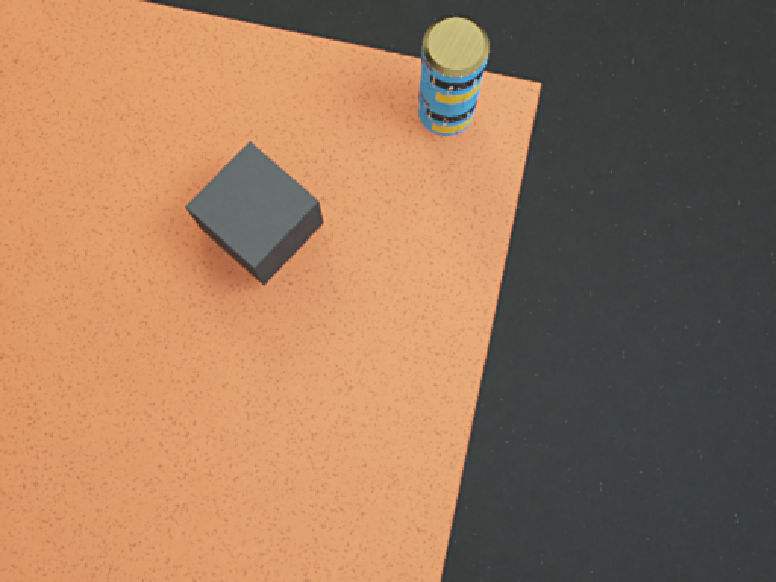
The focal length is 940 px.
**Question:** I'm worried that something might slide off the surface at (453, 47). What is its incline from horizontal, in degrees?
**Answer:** 0

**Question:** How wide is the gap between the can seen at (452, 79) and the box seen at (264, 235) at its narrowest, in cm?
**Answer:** 13

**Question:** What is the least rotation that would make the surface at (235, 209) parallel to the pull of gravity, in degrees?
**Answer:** 90

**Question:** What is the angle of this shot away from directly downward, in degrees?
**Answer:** 12

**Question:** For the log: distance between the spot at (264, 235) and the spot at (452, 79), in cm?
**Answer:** 20

